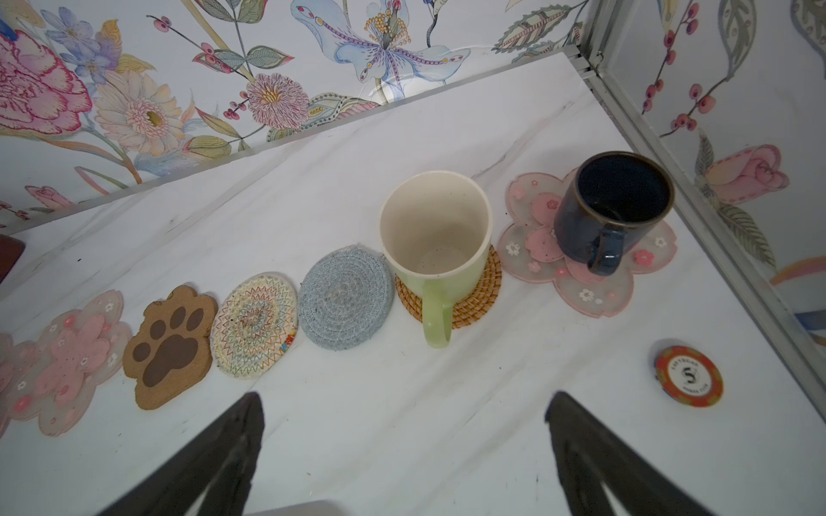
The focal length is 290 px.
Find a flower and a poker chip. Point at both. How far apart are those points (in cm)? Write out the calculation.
Flower: pixel (139, 112), depth ≈ 41.8 cm
Poker chip: pixel (689, 377), depth ≈ 21.6 cm
Difference across the image ≈ 65.5 cm
Depth difference = 41.8 − 21.6 = 20.2 cm
Total distance = √(difference across the image² + depth difference²) = √(65.5² + 20.2²) = 68.5 cm
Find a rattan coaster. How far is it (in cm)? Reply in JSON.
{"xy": [469, 310], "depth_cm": 27.6}
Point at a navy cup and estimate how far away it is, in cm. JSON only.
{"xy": [617, 199], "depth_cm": 24.6}
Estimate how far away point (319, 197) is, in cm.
38.2
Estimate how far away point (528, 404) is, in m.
0.239
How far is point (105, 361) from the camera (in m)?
0.343
